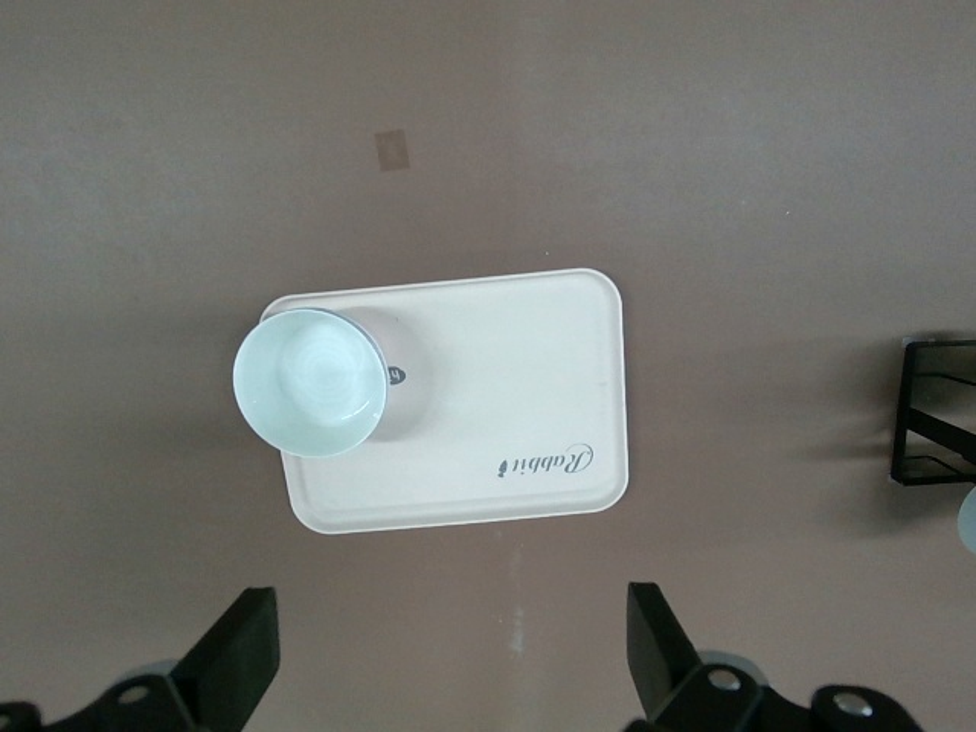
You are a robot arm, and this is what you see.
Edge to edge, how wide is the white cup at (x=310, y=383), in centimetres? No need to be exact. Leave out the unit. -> 12
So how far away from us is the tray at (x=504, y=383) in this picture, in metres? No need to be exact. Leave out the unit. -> 0.52
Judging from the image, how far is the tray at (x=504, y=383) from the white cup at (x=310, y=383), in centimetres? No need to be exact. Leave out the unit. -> 16
